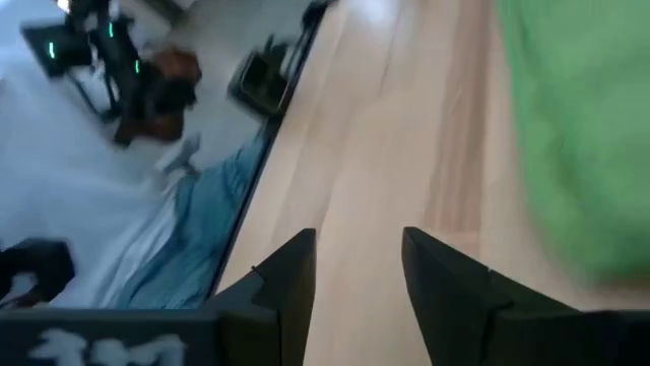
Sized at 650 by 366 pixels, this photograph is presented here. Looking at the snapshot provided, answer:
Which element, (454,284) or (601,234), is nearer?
(454,284)

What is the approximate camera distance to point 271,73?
0.307m

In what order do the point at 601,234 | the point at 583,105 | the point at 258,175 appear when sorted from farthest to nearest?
1. the point at 258,175
2. the point at 583,105
3. the point at 601,234

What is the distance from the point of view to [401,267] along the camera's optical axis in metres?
0.155

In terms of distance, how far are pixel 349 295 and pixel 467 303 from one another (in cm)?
10.8

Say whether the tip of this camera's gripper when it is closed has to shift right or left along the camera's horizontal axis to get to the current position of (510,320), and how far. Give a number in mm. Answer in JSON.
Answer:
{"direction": "right", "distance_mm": 19}

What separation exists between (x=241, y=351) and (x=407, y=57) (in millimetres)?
231

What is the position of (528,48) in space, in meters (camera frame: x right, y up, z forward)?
(0.104, 0.070, 0.166)

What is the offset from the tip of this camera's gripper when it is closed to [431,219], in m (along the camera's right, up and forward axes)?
(0.040, 0.002, 0.048)

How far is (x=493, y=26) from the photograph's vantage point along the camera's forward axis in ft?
0.626

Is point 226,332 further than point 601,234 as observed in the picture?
No

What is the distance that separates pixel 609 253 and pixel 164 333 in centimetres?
13.0

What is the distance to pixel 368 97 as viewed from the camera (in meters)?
0.240

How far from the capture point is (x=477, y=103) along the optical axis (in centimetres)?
17.2

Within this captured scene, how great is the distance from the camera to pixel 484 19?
19.8 cm

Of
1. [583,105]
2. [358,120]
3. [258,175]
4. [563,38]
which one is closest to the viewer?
[583,105]

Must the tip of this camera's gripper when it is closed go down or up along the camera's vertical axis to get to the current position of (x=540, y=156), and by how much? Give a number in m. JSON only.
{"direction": "up", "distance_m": 0.031}

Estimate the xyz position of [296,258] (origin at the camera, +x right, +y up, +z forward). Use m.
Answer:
(-0.007, -0.018, 0.080)

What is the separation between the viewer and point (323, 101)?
0.280 metres

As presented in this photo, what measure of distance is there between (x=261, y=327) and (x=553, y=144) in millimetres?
140

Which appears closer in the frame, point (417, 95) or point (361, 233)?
point (361, 233)

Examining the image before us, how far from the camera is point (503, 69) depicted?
0.171m

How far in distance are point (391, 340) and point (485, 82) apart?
13.8cm

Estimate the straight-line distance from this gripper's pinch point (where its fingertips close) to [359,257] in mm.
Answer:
69

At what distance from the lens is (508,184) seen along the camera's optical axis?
14.0 cm

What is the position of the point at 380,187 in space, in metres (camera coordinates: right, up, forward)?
(0.031, -0.001, 0.188)

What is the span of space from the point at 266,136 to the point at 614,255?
269mm
